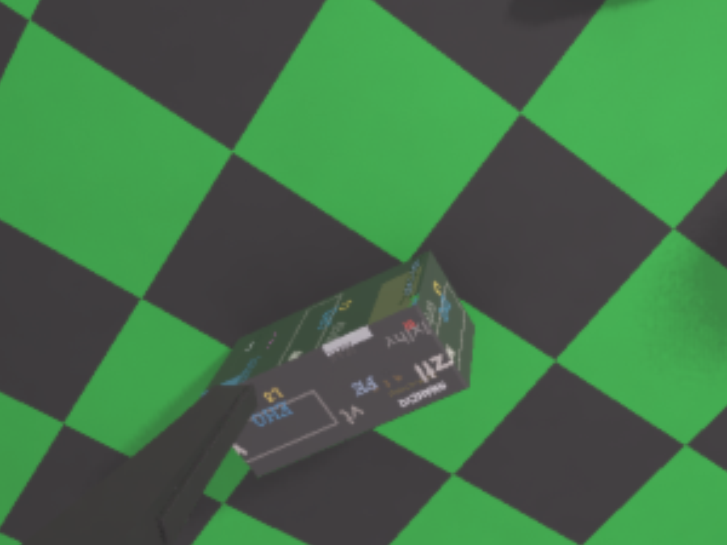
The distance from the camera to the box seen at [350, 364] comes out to 19.9 cm.
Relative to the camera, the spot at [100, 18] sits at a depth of 20.9 cm.
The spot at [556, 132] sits 19.7 cm from the camera.
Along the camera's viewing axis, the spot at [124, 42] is 21.1 cm out.
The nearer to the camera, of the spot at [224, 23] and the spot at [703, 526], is the spot at [224, 23].
